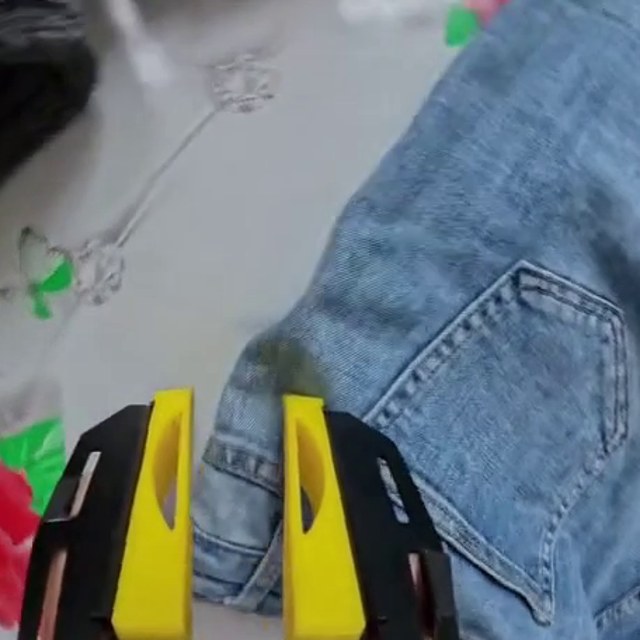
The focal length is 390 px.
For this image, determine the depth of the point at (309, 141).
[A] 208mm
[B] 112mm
[A] 208mm
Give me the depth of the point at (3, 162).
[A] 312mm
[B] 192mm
[B] 192mm
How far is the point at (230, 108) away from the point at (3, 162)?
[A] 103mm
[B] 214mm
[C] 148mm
[C] 148mm
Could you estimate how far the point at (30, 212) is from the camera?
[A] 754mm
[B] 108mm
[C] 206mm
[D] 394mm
[C] 206mm
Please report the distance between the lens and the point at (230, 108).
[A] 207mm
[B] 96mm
[A] 207mm
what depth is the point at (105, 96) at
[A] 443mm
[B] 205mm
[B] 205mm
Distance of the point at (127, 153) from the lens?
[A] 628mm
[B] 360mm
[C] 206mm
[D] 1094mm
[C] 206mm
